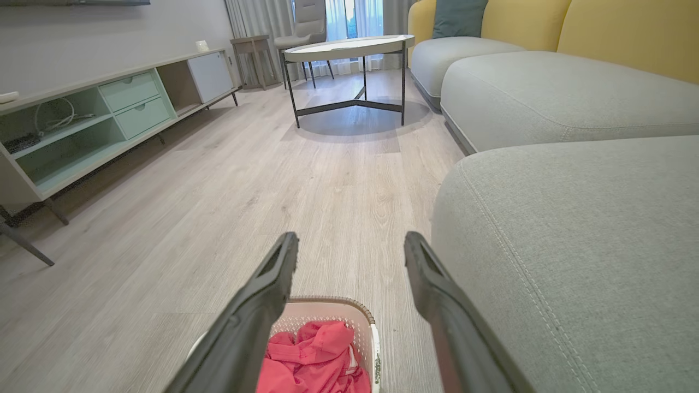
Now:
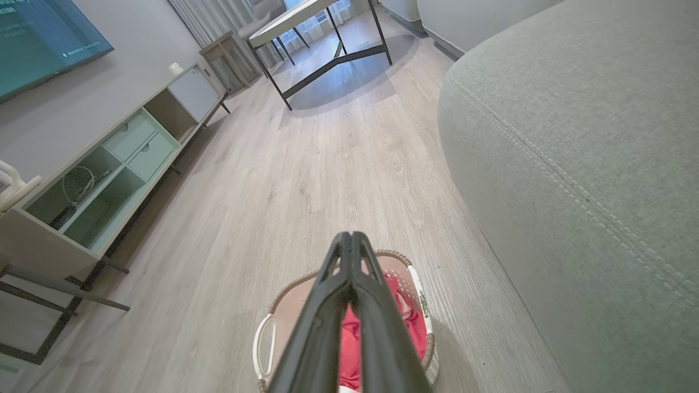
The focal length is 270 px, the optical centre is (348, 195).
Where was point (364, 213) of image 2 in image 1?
[338, 252]
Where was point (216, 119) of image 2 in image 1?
[221, 106]
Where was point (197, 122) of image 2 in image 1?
[202, 102]
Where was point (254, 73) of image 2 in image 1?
[274, 80]
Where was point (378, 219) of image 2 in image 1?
[349, 264]
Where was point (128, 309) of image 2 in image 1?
[51, 264]
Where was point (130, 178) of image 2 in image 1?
[112, 129]
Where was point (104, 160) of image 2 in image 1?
[92, 103]
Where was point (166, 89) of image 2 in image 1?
[185, 61]
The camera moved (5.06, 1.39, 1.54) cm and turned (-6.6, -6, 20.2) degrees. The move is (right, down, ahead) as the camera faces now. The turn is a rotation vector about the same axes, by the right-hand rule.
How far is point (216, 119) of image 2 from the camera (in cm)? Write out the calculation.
In image 1: (221, 106)
Lens distortion: small
With the camera's turn undone = (221, 106) rotated by (6.6, 6, -20.2) degrees = (222, 121)
Parallax in x = 222 - 216 = 6 px, too small to triangulate
Estimated depth ≈ 272.2 cm
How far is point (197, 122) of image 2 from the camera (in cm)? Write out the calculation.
In image 1: (202, 102)
Lens distortion: small
With the camera's turn undone = (202, 102) rotated by (6.6, 6, -20.2) degrees = (204, 124)
Parallax in x = 204 - 197 = 7 px, too small to triangulate
Estimated depth ≈ 211.6 cm
